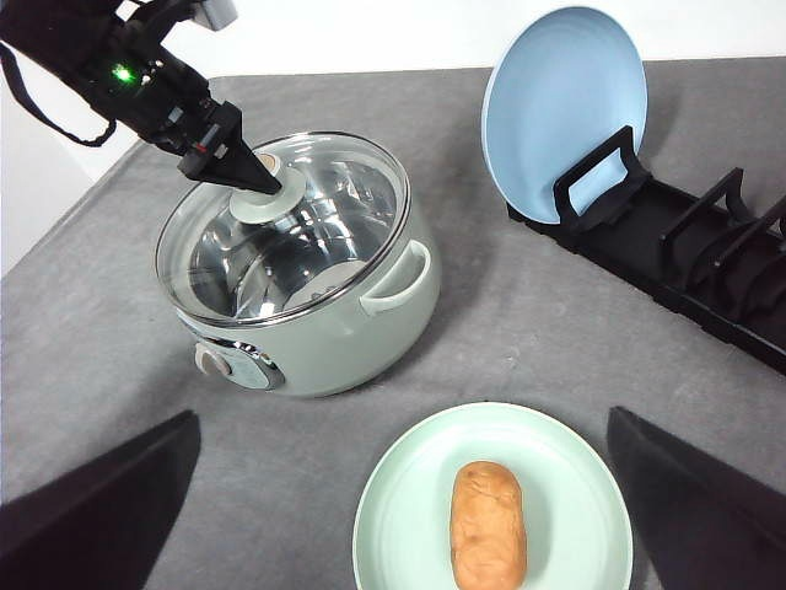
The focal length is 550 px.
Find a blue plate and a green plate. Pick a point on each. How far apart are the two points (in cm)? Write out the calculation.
Blue plate: pixel (569, 82), depth ≈ 54.5 cm
Green plate: pixel (577, 523), depth ≈ 40.3 cm
Gap across the image ≈ 37.3 cm
Depth gap = 54.5 - 40.3 = 14.2 cm
Distance = sqrt(gap across the image^2 + depth gap^2) = sqrt(37.3^2 + 14.2^2) = 39.9 cm
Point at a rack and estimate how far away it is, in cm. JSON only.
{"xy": [725, 289], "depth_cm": 46.5}
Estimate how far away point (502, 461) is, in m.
0.445
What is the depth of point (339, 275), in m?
0.601
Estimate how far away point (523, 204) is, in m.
0.546
